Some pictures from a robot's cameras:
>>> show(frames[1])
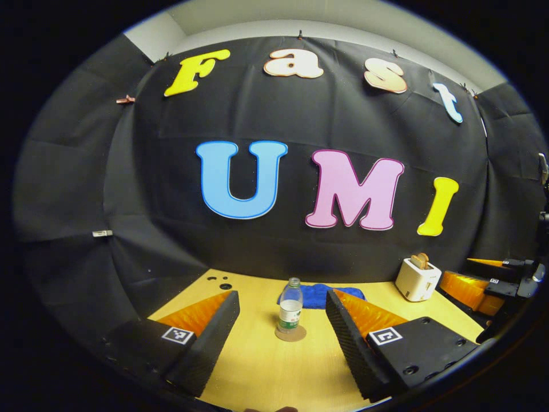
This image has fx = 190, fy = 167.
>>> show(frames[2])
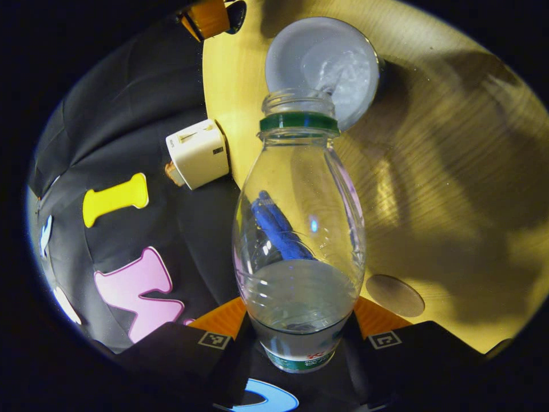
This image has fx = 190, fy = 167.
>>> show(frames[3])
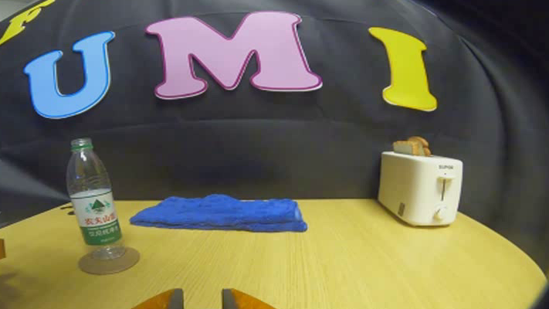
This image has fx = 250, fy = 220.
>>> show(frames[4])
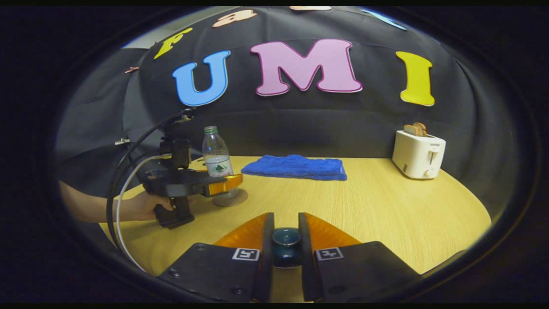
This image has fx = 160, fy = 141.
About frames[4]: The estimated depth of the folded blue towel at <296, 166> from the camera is 21 in.
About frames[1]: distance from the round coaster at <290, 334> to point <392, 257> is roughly 22 in
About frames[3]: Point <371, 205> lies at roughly 25 in from the camera.
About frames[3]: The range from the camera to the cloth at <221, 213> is 19 in.
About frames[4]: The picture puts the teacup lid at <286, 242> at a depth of 4 in.
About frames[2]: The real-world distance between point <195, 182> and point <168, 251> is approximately 10 in.
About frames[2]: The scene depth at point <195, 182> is 21 in.
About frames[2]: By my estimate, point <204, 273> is 14 in from the camera.
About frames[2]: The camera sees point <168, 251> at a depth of 15 in.
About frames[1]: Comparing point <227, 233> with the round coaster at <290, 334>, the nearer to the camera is the round coaster at <290, 334>.
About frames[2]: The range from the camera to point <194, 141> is 17 in.
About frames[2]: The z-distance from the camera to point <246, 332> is 3 in.
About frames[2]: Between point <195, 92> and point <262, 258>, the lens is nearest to point <262, 258>.
